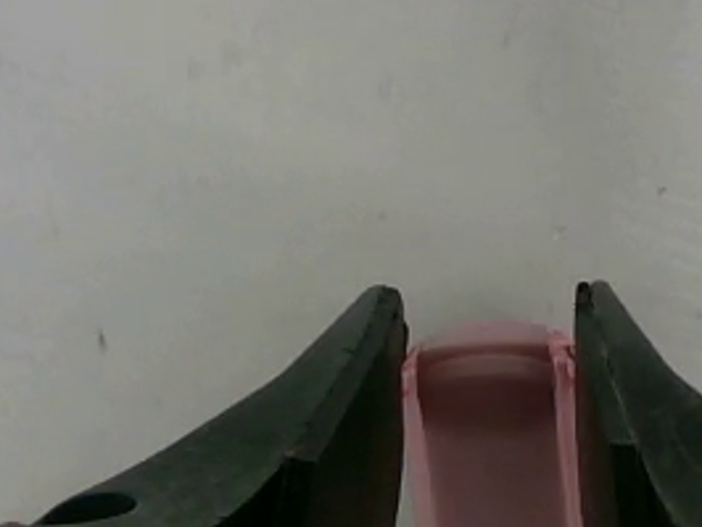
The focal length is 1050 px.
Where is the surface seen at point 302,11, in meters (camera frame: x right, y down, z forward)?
(-0.010, -0.051, 0.212)

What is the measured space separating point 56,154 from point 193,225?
35 millimetres

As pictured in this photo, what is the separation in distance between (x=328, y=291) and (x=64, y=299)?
0.060 metres

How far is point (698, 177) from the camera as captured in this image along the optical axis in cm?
18.7

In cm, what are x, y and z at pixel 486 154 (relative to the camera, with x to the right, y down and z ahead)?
(2.6, -2.1, 20.1)

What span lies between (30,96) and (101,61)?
0.060 ft

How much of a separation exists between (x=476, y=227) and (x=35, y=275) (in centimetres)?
9.8

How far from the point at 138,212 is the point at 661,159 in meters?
0.109

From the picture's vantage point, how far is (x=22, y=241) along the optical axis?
0.238 meters

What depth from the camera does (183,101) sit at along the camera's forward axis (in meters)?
0.223

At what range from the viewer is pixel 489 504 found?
0.481ft

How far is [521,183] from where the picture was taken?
0.652 ft

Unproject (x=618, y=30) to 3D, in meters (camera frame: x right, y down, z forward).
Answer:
(0.050, -0.044, 0.190)

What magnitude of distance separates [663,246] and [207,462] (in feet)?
0.406

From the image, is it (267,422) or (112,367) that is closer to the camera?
(267,422)

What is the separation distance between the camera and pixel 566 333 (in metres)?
0.196

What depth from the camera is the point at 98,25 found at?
0.750 feet

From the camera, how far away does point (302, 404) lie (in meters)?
0.102

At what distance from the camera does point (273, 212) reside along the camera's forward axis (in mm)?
218
